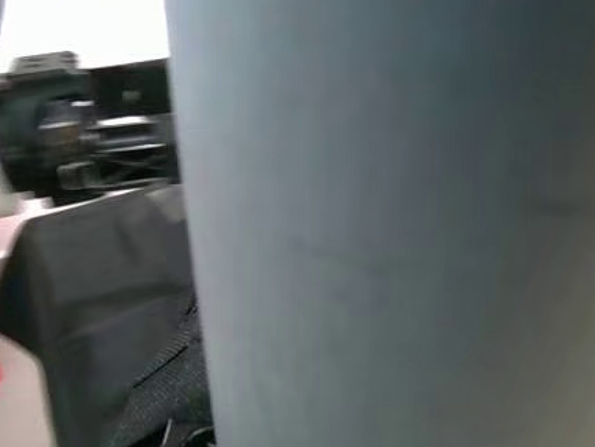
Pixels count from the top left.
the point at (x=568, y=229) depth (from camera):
4.4 cm
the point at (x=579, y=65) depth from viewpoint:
4.0 cm
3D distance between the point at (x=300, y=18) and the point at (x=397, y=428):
3.8 cm
